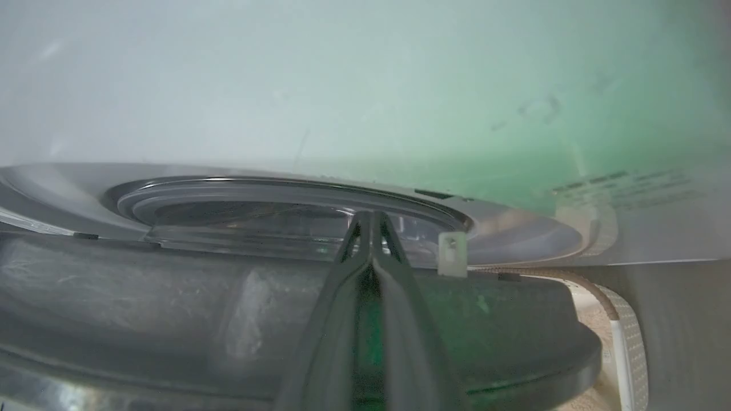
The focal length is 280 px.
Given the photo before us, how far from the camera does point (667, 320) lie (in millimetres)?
365
